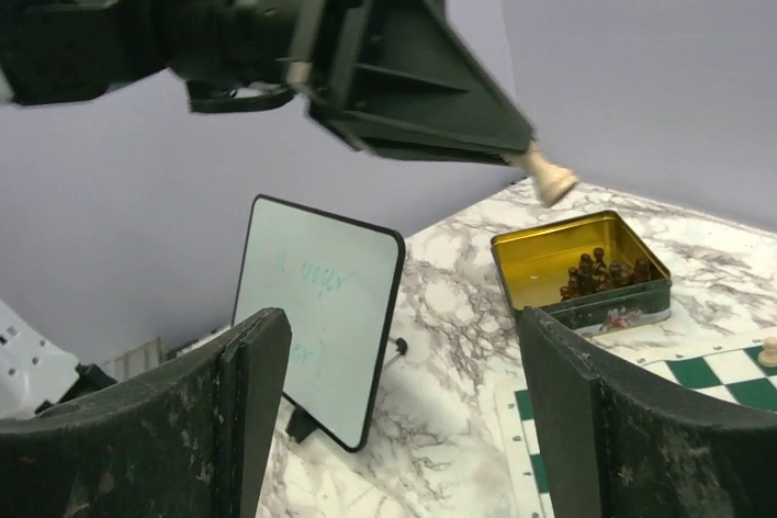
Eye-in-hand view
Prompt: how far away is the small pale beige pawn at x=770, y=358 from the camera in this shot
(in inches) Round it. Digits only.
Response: 17

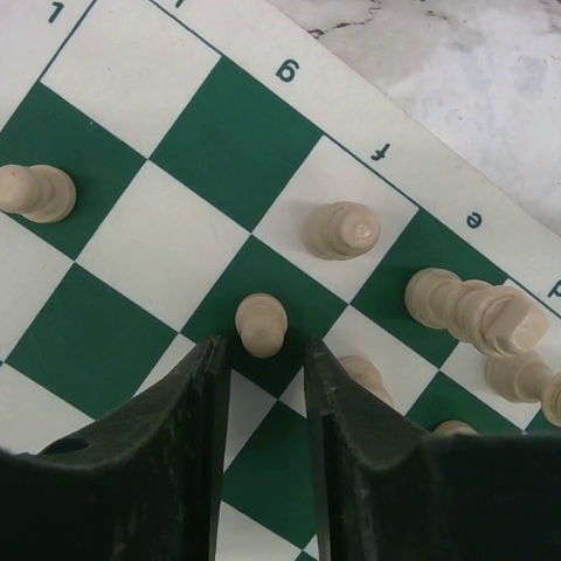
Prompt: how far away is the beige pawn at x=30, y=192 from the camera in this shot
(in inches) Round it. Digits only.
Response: 5

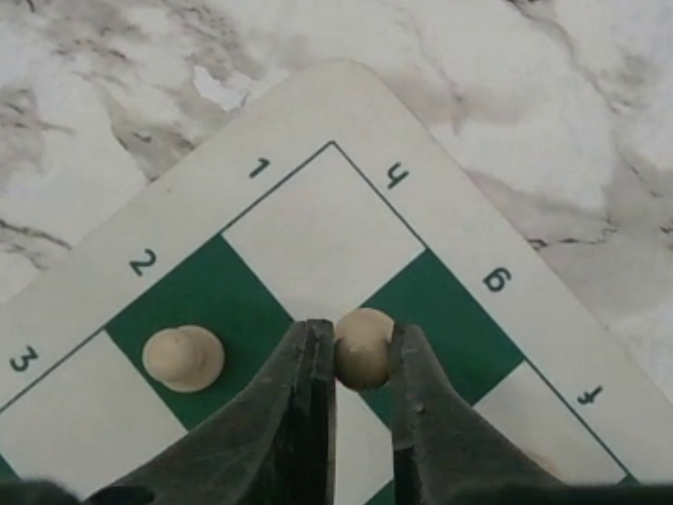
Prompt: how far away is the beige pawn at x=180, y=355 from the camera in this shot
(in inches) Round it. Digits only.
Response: 7

